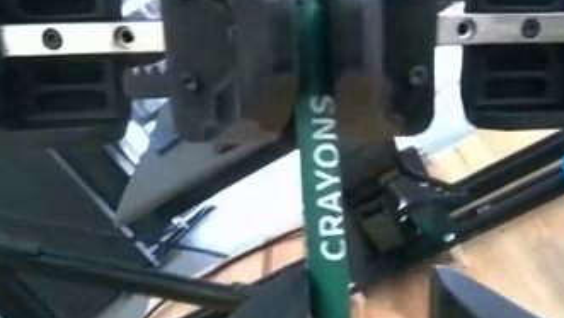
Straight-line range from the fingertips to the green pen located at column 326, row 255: 0.012 m.
